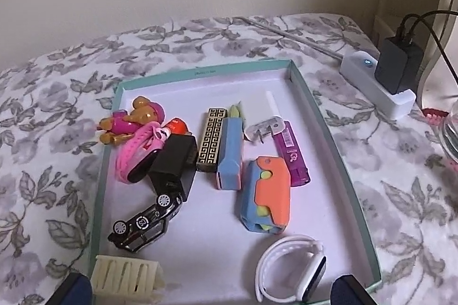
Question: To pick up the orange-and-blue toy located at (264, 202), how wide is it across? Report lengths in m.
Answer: Around 0.041 meters, I'd say.

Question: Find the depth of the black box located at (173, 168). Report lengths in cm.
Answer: Estimated at 24.7 centimeters.

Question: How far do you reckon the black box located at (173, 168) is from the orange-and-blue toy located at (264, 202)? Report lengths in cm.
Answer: It comes to 8.3 centimeters.

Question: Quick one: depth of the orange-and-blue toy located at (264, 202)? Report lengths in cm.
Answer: About 24.1 centimeters.

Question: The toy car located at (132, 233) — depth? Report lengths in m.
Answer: Close to 0.232 meters.

